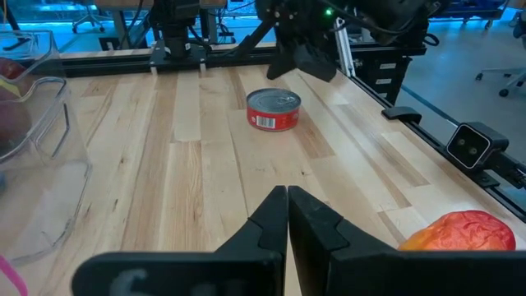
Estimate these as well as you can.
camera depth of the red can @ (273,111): 0.39 metres.
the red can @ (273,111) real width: 0.08 metres.
